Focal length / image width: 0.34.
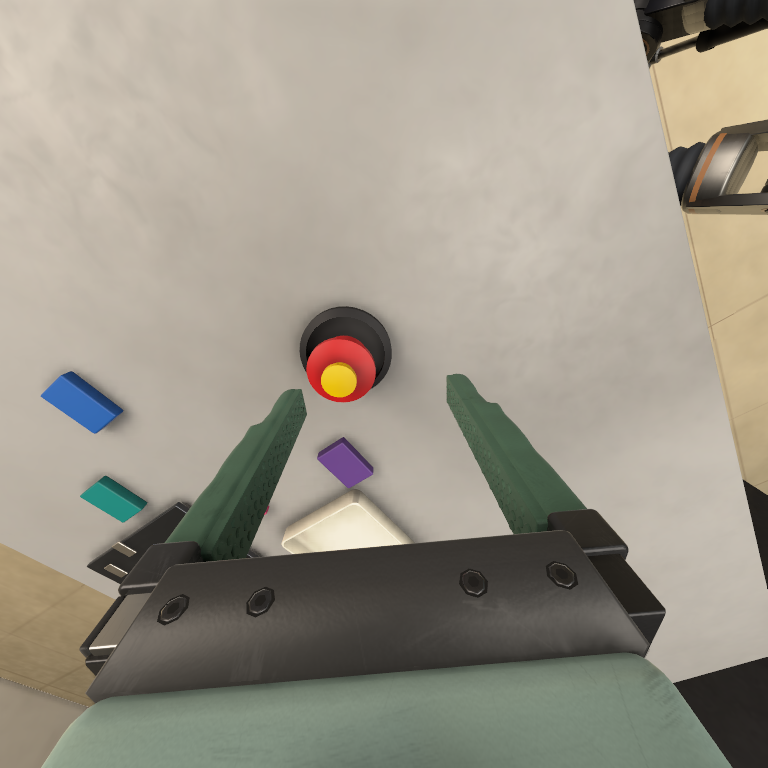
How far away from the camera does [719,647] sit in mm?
594

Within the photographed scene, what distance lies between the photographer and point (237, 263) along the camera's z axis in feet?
0.857

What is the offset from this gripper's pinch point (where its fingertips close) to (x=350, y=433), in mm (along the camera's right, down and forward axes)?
(-34, 52, 176)

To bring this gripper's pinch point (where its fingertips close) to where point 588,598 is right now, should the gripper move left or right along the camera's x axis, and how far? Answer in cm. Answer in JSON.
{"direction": "right", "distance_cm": 3.8}

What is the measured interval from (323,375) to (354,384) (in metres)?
0.025

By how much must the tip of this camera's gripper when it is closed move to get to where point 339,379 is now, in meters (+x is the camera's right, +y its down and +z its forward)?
(-0.030, -0.010, 0.061)

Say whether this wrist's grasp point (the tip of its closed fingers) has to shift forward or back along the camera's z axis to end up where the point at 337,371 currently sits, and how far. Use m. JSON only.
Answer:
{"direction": "forward", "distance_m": 0.059}

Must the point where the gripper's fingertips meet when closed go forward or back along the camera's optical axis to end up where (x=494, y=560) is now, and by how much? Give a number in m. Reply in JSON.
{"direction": "back", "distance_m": 0.114}

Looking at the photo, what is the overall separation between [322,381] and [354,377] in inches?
1.00

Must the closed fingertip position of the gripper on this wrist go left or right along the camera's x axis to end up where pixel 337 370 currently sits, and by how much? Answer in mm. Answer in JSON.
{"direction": "left", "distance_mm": 31}

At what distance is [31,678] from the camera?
8.248ft

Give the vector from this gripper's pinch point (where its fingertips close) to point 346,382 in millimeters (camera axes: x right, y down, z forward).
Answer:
(-24, -7, 62)

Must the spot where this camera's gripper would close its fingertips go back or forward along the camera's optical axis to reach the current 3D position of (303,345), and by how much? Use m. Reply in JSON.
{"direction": "forward", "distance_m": 0.112}

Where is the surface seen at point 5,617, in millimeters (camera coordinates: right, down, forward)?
(-2723, 1680, 2113)

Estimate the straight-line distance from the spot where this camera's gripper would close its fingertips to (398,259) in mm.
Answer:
152

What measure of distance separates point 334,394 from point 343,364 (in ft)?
0.085

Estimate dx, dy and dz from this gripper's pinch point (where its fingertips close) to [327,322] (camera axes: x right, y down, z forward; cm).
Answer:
(-4.8, -6.4, 10.8)

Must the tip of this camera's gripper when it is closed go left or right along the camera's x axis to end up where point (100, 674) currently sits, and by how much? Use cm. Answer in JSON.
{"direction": "left", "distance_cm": 3.7}

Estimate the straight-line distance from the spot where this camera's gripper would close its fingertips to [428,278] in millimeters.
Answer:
153

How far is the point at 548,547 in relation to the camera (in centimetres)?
5.5
